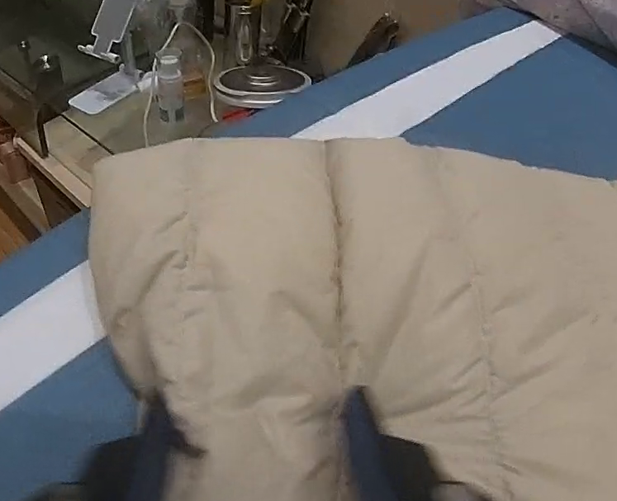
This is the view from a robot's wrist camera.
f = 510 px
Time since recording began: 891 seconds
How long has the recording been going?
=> The recording has been going for 891 seconds.
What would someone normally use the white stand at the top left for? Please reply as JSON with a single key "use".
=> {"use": "holding up a phone or tablet"}
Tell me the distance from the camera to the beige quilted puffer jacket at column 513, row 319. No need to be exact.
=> Roughly 141 millimeters from the viewpoint.
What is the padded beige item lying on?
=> Blue fabric with white stripes
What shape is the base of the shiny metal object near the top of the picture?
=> Round and flat, like a disc
